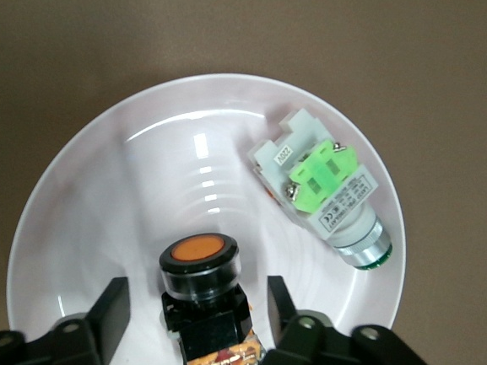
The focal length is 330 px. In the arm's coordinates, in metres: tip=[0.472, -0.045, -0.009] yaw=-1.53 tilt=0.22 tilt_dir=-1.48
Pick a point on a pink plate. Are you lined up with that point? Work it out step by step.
Pink plate: at (99, 196)
Going straight down, the gripper lands at: (197, 291)
Offset right in the image ≈ -0.043 m
Offset up in the image ≈ 0.051 m
Image right, in the arm's axes = (cos(yaw), sin(yaw)) = (cos(-1.53), sin(-1.53)) = (0.041, -0.999)
Image up, in the arm's axes = (-sin(yaw), cos(yaw)) = (0.999, 0.041)
Move = offset right × image right + offset up × image up = -0.043 × (0.041, -0.999) + 0.051 × (0.999, 0.041) = (0.049, 0.045) m
Goal = tip + move = (0.472, -0.045) + (0.049, 0.045) = (0.521, 0.000) m
Length of the move = √(0.049² + 0.045²) = 0.067 m
Lined up (within 0.02 m)? 0.067 ≥ 0.02, so no
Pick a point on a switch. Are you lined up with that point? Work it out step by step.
Switch: at (200, 276)
Going straight down, the gripper lands at: (197, 291)
Offset right in the image ≈ -0.003 m
Offset up in the image ≈ 0.021 m
Image right, in the arm's axes = (cos(yaw), sin(yaw)) = (cos(-1.53), sin(-1.53)) = (0.041, -0.999)
Image up, in the arm's axes = (-sin(yaw), cos(yaw)) = (0.999, 0.041)
Move = offset right × image right + offset up × image up = -0.003 × (0.041, -0.999) + 0.021 × (0.999, 0.041) = (0.021, 0.004) m
Goal = tip + move = (0.472, -0.045) + (0.021, 0.004) = (0.493, -0.041) m
Length of the move = √(0.021² + 0.004²) = 0.021 m
Lined up (within 0.02 m)? 0.021 ≥ 0.02, so no
